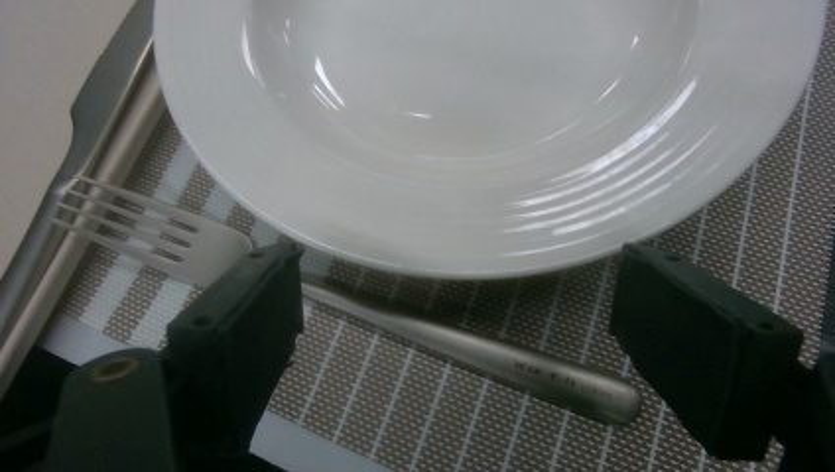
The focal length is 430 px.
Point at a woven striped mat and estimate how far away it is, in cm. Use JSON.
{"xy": [747, 227], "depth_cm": 13.7}
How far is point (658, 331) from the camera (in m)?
0.080
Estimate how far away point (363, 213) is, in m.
0.120
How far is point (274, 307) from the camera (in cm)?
8.1
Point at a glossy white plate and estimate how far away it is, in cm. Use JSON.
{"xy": [493, 126], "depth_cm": 14.9}
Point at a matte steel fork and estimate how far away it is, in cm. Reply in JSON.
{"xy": [489, 353], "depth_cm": 13.4}
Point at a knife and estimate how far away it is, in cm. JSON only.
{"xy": [89, 126], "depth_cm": 17.3}
